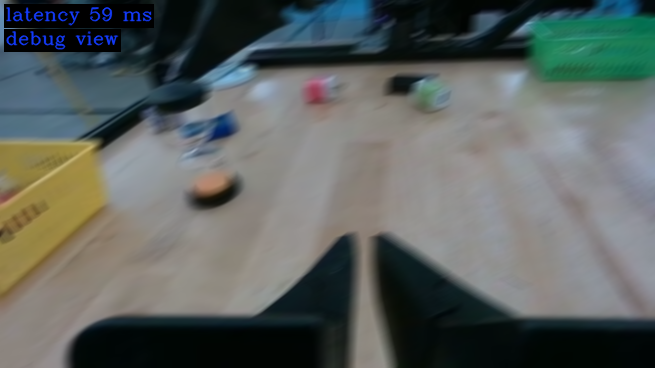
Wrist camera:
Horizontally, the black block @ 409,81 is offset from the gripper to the right.
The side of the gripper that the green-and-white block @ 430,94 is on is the right.
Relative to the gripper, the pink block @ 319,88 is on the left.
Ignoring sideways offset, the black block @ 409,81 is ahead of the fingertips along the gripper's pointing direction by 37 centimetres.
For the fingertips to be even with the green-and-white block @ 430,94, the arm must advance 31 centimetres.
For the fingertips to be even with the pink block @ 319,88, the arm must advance 37 centimetres.
